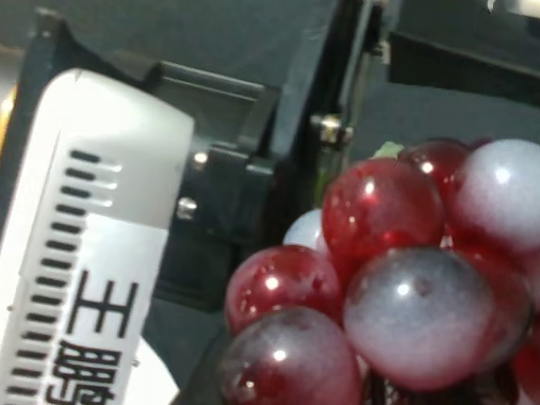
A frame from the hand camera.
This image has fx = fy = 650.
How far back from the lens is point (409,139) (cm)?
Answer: 46
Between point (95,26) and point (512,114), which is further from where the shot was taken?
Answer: point (95,26)
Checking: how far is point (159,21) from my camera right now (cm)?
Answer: 55
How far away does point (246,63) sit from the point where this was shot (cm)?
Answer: 51
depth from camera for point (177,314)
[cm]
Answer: 50
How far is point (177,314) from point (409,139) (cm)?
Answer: 22
